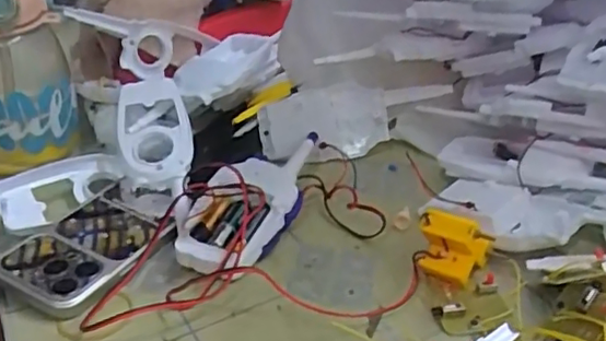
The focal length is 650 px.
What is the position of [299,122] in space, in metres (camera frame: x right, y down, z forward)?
(-0.003, -0.042, 0.572)

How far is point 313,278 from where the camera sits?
0.43 m

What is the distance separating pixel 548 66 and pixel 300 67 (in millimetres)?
207

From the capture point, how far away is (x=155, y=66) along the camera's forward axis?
0.62 m

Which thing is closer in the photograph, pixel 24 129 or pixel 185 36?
pixel 24 129

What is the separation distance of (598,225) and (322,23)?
275 mm

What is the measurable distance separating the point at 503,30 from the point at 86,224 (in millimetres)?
361

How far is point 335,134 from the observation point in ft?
1.89

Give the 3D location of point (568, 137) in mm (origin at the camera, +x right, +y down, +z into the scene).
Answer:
(194, -24, 476)

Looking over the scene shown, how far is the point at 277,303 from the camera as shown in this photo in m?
0.41

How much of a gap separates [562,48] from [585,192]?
133 mm

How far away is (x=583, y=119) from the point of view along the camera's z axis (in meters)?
0.47

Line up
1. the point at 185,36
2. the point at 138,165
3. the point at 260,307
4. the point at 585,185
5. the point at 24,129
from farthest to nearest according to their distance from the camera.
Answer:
the point at 185,36 → the point at 24,129 → the point at 138,165 → the point at 585,185 → the point at 260,307

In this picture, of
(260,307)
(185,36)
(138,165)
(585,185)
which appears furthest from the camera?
(185,36)

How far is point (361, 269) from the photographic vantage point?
0.44 m

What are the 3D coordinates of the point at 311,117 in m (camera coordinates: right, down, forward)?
(0.007, -0.046, 0.569)

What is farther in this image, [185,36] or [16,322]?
[185,36]

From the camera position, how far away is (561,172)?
45.9cm

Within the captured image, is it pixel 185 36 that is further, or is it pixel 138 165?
pixel 185 36

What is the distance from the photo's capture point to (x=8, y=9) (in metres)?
0.51

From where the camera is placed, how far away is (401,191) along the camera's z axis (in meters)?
0.50

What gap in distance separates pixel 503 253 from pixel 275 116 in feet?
0.78

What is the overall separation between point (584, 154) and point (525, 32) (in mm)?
123
